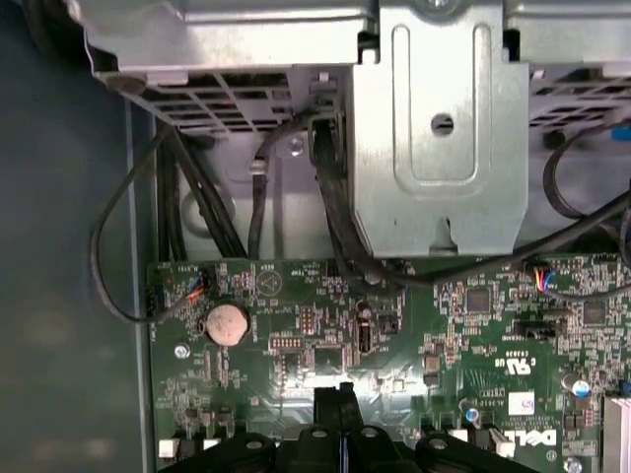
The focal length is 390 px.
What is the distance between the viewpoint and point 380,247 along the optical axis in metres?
0.108

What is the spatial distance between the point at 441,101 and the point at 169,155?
0.145 meters

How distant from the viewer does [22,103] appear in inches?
4.61

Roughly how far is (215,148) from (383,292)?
113mm

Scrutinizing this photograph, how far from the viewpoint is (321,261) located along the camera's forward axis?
19.1 centimetres

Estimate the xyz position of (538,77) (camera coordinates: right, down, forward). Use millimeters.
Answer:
(68, -49, 116)

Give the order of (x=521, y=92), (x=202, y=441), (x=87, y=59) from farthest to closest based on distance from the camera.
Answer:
(x=202, y=441)
(x=87, y=59)
(x=521, y=92)

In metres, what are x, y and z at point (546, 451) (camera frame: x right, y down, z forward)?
(0.118, 0.107, 0.196)

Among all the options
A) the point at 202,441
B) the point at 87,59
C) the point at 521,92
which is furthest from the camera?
the point at 202,441

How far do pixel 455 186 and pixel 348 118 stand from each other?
0.119ft

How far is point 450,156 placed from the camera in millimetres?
106

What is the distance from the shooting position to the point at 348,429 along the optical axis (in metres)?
0.114

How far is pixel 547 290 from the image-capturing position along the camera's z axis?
17.3 centimetres

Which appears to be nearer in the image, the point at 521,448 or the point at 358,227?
the point at 358,227

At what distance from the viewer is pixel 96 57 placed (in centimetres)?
10.9

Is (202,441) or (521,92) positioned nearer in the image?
(521,92)

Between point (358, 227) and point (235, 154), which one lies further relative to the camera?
point (235, 154)

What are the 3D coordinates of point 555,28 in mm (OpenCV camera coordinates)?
(66, -58, 106)

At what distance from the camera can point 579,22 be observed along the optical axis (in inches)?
4.15

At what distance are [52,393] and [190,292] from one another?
2.39 inches

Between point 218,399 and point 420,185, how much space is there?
0.150 meters

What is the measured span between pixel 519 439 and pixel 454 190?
159 mm

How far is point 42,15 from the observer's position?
106 mm
